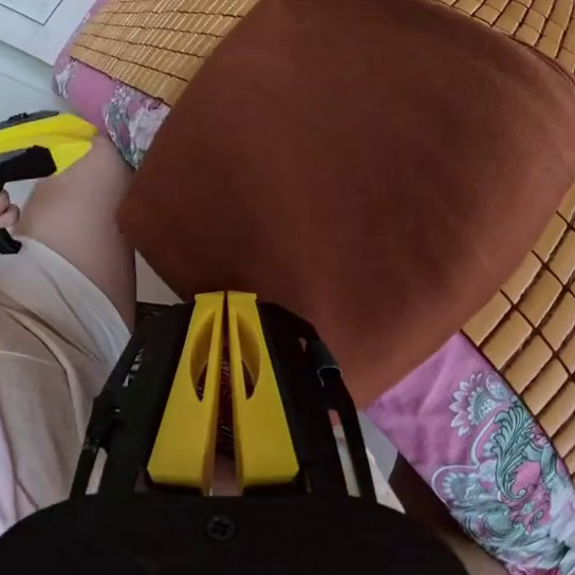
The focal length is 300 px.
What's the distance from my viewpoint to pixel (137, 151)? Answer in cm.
~32 centimetres
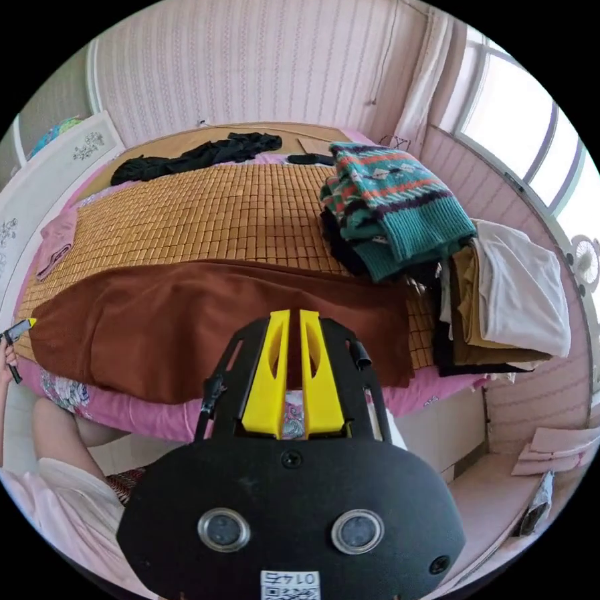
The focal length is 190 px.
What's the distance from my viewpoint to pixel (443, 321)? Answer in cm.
~30 centimetres
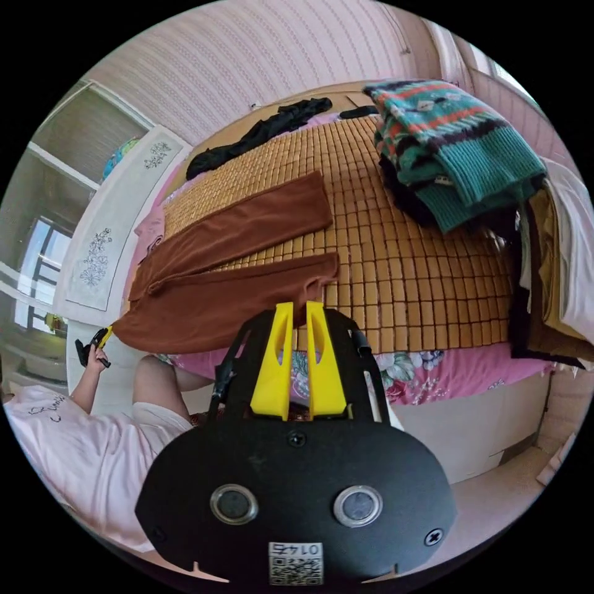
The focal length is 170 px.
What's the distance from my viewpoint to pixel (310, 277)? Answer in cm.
~29 centimetres
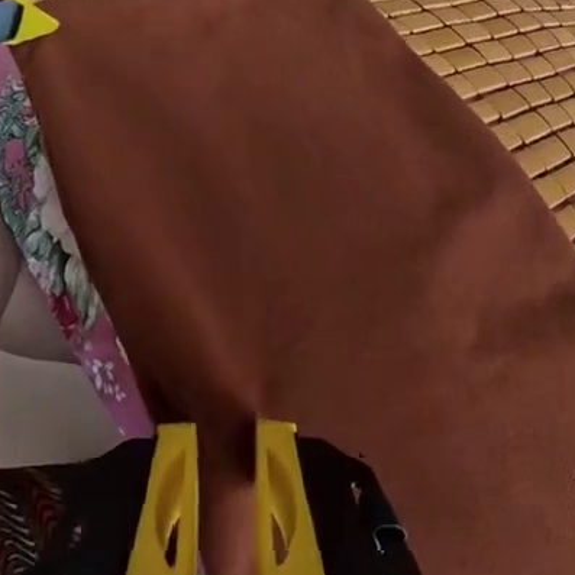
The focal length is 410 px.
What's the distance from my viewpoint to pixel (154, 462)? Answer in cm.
~9 centimetres
